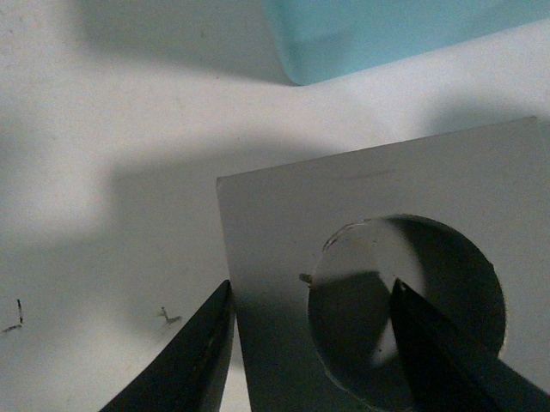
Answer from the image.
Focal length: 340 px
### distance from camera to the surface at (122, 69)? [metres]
0.193 metres

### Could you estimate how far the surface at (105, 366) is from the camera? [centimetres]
17.8 centimetres

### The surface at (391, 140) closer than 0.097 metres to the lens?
no

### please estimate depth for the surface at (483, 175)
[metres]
0.089 metres

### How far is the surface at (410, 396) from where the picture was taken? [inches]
3.6 inches

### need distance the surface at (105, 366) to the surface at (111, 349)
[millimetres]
9 millimetres

